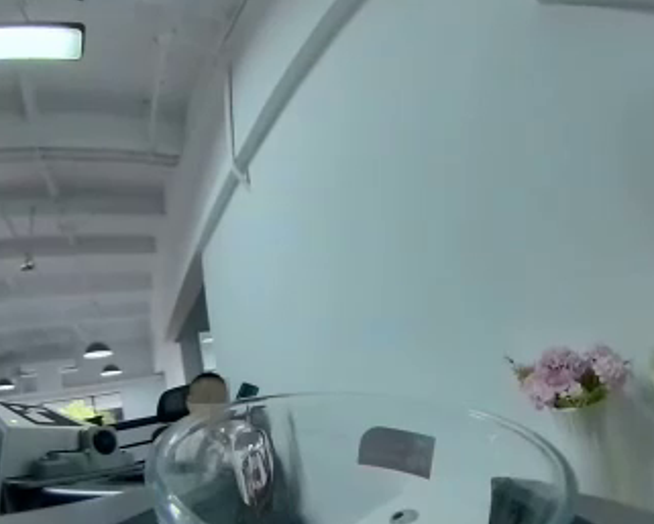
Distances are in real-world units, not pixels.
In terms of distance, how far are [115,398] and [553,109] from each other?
668.9 cm

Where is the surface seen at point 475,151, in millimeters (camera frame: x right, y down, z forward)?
(264, -209, 522)

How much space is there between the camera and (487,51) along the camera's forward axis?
50.0 centimetres

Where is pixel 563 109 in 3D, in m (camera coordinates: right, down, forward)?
(0.354, -0.255, 0.388)

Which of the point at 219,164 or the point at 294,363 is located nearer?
the point at 294,363

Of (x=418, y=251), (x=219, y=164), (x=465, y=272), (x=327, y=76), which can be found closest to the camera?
(x=465, y=272)

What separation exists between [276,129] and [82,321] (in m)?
5.331

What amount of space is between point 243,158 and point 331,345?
995 millimetres

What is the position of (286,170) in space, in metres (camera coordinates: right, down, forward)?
(-0.149, -0.335, 1.130)

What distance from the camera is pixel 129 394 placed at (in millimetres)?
4804

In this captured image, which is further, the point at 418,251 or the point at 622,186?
the point at 418,251

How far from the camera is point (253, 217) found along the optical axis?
1.379m

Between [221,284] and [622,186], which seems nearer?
[622,186]

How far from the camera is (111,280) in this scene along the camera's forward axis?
14.898ft

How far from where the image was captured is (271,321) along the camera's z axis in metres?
1.195

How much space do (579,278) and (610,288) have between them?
4.6 cm

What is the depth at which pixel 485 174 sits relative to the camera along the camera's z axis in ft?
1.646

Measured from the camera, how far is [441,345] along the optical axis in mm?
553

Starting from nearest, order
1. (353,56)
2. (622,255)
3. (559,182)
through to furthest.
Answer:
(622,255) < (559,182) < (353,56)

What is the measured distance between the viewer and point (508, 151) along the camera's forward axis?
0.468 m

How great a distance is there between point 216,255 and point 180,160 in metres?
1.444

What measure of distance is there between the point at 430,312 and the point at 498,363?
169mm

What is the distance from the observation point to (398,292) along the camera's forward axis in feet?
2.161
